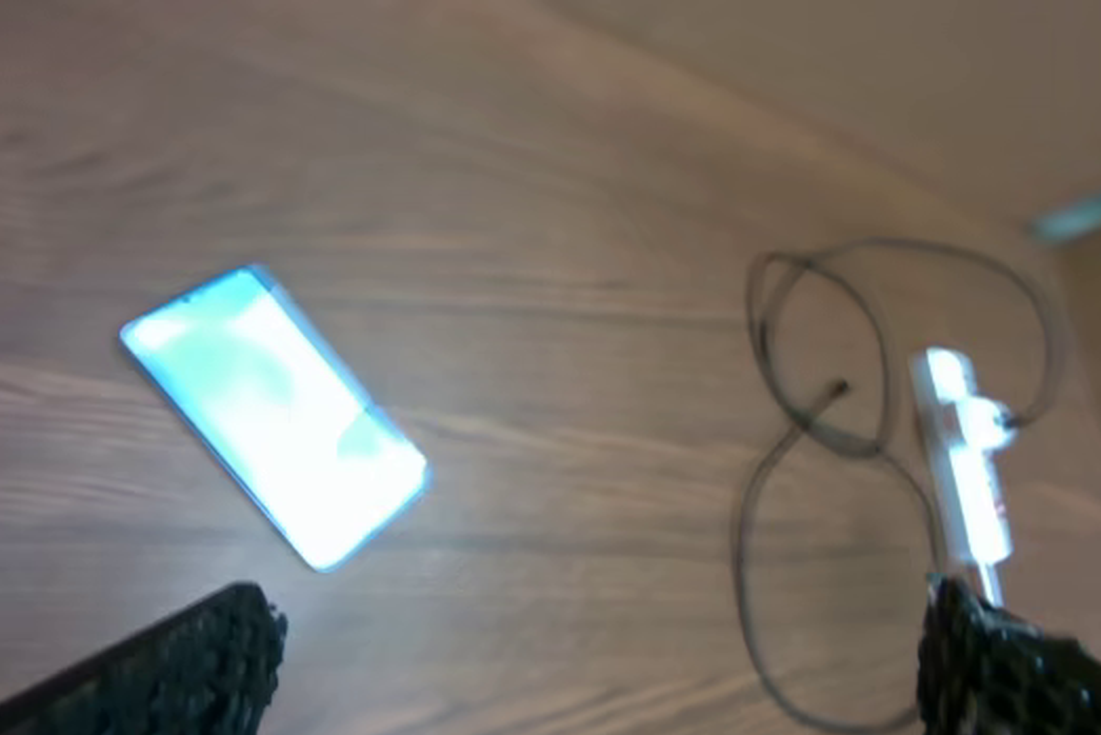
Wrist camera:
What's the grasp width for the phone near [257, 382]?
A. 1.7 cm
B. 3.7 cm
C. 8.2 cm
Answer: C. 8.2 cm
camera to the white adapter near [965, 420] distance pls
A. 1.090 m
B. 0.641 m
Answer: B. 0.641 m
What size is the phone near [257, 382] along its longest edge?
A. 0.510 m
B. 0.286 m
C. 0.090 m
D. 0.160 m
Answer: D. 0.160 m
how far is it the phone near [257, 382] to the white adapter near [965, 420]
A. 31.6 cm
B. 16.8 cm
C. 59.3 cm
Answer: C. 59.3 cm
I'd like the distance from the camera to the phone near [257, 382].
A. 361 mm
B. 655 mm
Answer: A. 361 mm
